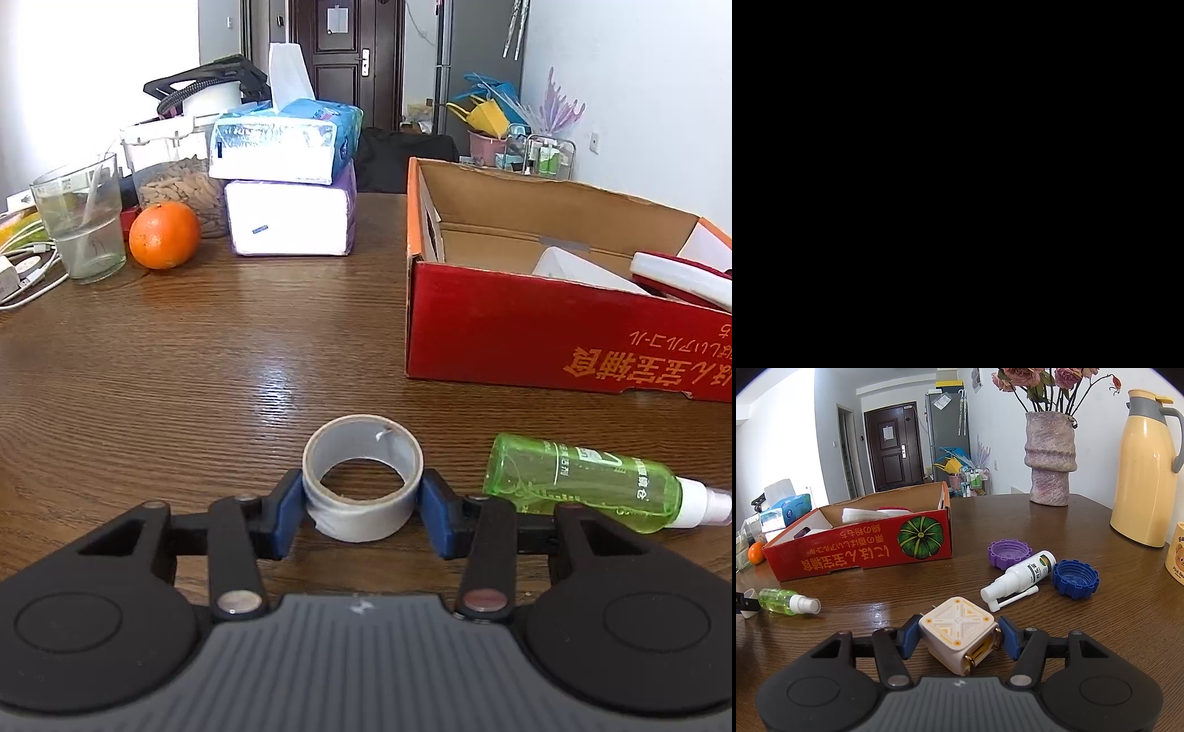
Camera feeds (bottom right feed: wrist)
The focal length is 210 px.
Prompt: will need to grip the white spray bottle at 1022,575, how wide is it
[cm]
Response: Around 3.3 cm across.

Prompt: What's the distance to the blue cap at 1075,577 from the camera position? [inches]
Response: 8.3 in from the camera.

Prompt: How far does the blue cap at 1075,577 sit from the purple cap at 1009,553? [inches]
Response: That's roughly 3.4 in.

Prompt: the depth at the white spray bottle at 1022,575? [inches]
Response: 7.7 in.

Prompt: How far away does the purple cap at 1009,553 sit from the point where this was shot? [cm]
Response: Close to 25.0 cm.

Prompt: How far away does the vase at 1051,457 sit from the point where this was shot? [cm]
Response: The camera is 39.4 cm from the vase at 1051,457.

